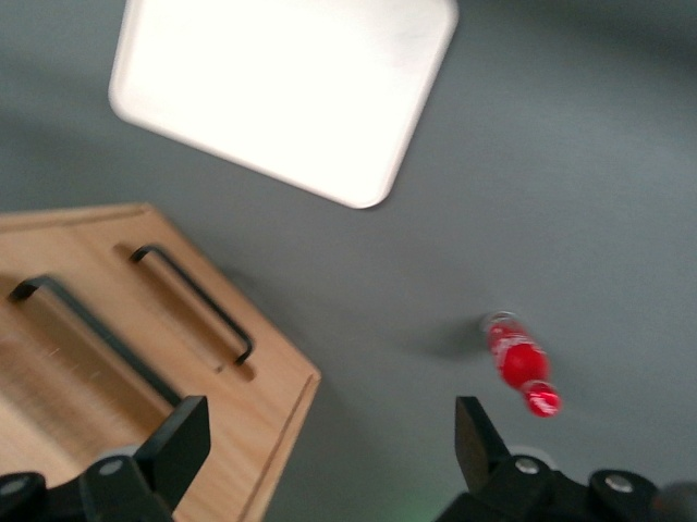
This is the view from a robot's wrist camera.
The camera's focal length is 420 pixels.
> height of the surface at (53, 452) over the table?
13.4 inches
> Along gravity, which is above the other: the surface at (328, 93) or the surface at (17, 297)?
the surface at (17, 297)
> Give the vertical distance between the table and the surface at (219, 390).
7.3 inches
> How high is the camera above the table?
21.7 inches
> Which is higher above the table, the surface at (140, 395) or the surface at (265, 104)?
the surface at (140, 395)
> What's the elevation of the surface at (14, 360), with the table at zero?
12.2 inches
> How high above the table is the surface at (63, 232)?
6.7 inches
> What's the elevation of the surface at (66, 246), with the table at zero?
7.3 inches
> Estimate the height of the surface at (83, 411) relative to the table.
12.0 inches
